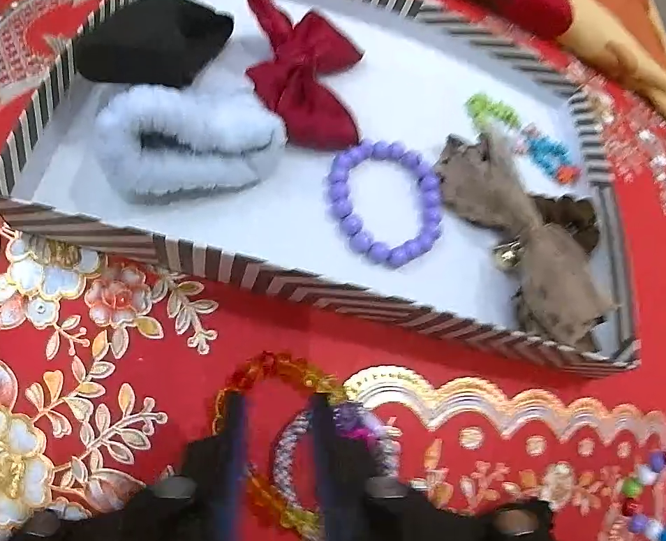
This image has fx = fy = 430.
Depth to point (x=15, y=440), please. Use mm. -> 130 mm
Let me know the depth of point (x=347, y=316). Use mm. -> 193 mm
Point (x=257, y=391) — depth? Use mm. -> 169 mm
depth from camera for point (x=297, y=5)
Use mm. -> 266 mm
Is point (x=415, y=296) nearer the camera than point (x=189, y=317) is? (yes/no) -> No
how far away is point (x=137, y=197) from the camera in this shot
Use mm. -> 182 mm
